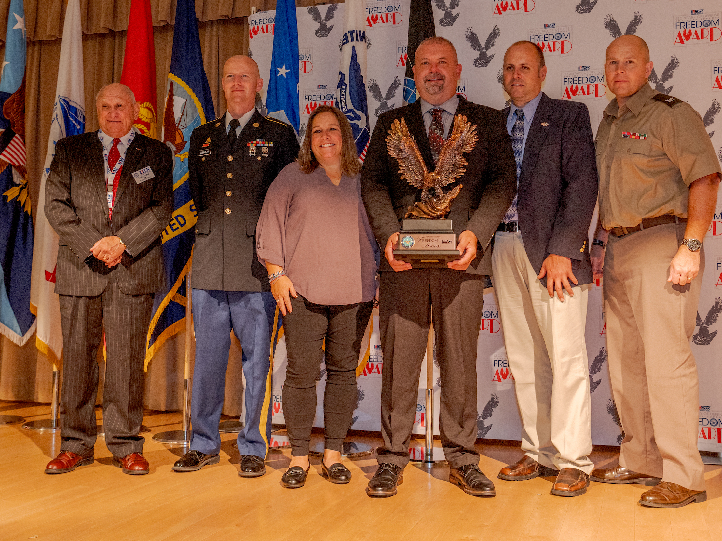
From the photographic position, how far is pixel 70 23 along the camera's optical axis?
427 cm

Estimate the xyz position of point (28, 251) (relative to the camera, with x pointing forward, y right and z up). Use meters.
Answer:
(4.36, -2.39, 0.13)

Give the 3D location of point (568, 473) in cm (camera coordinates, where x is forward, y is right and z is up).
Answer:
(260, 91, -90)

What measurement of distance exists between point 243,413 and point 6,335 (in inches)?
71.3

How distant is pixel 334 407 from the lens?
2.81m

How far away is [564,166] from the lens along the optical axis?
8.87 ft

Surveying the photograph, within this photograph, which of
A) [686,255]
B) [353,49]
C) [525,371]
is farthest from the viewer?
[353,49]

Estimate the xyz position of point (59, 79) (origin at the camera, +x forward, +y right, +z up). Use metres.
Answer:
(4.21, -2.10, 1.33)

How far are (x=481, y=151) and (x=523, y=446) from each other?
144cm

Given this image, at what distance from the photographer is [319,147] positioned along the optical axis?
2.80m

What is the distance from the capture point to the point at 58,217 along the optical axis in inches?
120

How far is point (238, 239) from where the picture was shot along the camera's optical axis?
3.00 metres

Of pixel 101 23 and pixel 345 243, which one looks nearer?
pixel 345 243

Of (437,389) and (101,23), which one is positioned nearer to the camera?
(437,389)

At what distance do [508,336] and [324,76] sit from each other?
2283 mm

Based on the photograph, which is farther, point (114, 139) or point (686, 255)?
point (114, 139)

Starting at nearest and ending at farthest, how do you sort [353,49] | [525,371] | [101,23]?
[525,371]
[353,49]
[101,23]

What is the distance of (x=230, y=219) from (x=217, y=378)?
2.65 feet

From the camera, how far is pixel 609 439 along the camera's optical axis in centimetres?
346

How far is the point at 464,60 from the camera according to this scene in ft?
12.4

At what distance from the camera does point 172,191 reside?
127 inches

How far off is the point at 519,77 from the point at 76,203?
7.53 ft

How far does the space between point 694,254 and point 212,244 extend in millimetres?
2200
